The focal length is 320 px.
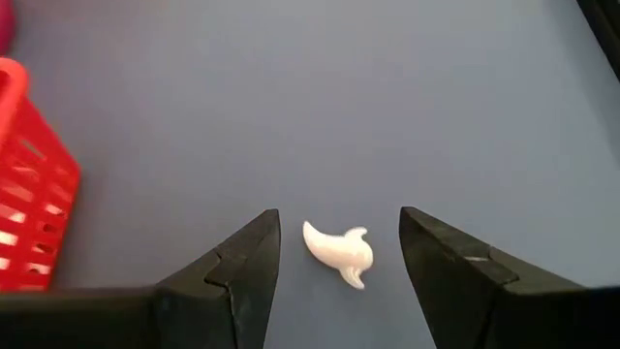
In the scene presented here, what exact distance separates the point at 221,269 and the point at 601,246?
17.6 centimetres

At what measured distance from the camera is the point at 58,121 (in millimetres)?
148

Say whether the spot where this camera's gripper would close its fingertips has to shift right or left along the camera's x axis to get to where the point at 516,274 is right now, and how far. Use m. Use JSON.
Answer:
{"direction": "right", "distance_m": 0.031}

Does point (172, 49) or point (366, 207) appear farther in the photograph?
point (172, 49)

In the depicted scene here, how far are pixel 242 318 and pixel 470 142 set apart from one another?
144 millimetres

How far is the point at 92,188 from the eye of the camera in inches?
5.39

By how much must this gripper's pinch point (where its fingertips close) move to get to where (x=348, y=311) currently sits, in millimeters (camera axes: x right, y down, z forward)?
(5, 37, 18)

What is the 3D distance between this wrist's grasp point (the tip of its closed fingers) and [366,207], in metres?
0.038

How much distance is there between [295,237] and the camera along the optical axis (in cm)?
13.6

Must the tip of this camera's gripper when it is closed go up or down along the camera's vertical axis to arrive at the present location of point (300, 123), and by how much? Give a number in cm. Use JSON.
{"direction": "up", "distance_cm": 4.5}

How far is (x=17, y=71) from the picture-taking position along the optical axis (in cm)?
9.0

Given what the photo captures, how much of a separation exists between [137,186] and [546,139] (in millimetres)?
207

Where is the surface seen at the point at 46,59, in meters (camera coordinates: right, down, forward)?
(-0.136, -0.060, 0.160)

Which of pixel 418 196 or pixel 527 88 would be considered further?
pixel 527 88

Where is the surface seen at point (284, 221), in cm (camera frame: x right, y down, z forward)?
(-1.1, 2.0, 13.9)

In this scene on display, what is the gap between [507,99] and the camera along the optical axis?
174 mm

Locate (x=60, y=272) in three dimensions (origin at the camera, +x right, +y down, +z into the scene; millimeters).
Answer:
(-99, 38, 123)

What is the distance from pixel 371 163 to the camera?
152 millimetres

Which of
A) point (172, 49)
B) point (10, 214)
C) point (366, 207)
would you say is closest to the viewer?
point (10, 214)

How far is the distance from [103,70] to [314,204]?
0.129 meters

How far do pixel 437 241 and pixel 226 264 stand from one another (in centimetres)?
5.1

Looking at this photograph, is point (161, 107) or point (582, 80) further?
point (582, 80)

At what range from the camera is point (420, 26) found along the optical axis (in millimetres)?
189

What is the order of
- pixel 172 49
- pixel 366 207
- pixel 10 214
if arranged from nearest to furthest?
pixel 10 214, pixel 366 207, pixel 172 49

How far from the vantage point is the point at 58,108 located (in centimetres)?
15.0

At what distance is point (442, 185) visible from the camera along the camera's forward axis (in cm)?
15.1

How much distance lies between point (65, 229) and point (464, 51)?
22.3cm
